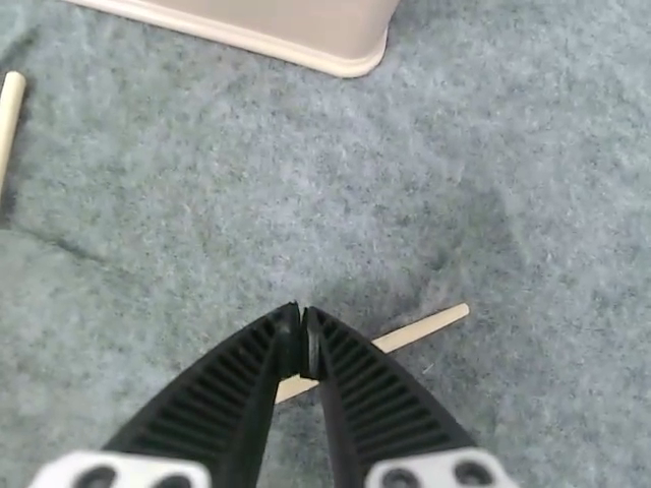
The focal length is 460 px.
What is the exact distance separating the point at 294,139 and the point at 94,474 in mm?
127

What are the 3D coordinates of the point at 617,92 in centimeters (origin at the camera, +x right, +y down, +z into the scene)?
(13.1, -6.5, 20.5)

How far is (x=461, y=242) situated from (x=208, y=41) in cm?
12.2

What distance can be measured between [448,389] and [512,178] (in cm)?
8.6

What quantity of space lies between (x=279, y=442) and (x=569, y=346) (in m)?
0.111

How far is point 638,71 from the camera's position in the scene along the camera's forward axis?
210 millimetres

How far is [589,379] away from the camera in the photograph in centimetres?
17.0

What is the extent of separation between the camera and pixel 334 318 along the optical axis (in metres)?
0.123

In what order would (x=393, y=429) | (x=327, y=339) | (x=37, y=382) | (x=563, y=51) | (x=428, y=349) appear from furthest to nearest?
(x=563, y=51) > (x=428, y=349) > (x=37, y=382) > (x=327, y=339) > (x=393, y=429)

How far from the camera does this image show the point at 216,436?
8.4cm

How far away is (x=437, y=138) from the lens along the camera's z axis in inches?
7.20

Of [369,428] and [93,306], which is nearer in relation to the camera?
[369,428]

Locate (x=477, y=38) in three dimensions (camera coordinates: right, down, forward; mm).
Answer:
(67, -86, 198)

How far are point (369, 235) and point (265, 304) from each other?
45mm

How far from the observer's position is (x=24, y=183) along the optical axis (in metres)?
0.151

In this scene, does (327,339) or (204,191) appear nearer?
(327,339)

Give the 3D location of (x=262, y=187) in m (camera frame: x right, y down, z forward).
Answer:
(-0.021, -0.019, 0.165)

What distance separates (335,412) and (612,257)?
0.148 meters

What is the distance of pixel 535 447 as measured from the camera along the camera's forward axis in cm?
16.0

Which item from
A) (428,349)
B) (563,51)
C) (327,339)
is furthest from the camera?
(563,51)

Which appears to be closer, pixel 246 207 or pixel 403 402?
pixel 403 402

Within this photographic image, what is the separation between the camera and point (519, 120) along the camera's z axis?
192 millimetres

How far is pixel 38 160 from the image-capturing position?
0.504ft
